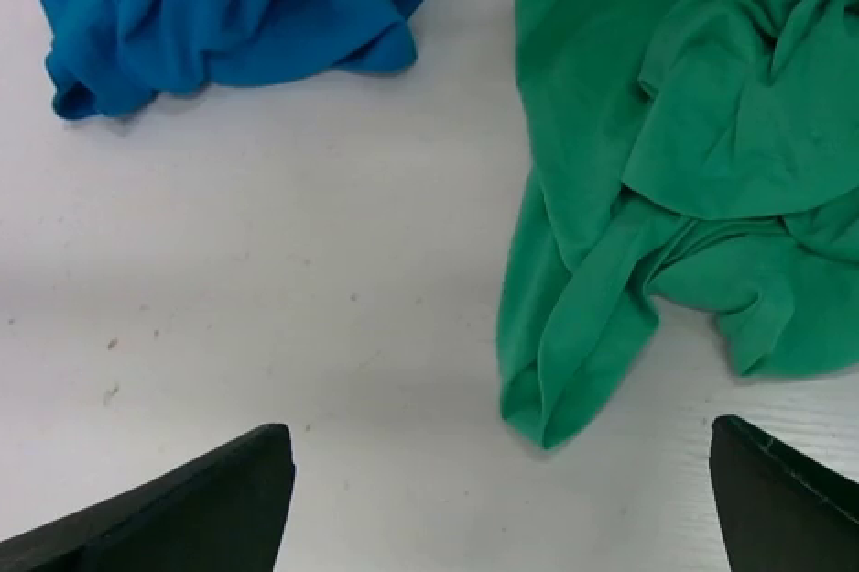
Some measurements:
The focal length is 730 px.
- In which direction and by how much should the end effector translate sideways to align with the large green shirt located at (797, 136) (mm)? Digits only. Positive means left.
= -106
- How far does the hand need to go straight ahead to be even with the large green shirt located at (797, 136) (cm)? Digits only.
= 14.6
